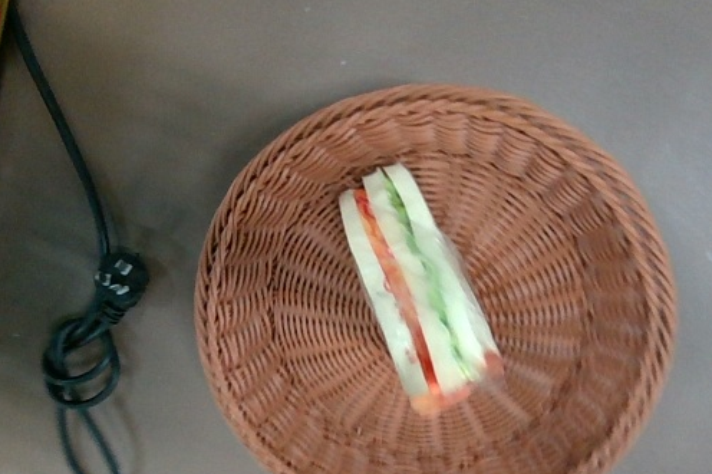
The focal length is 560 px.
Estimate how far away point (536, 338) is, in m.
0.373
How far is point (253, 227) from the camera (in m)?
0.355
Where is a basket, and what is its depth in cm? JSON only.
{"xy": [551, 227], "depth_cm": 35.0}
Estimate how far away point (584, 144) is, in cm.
29.5
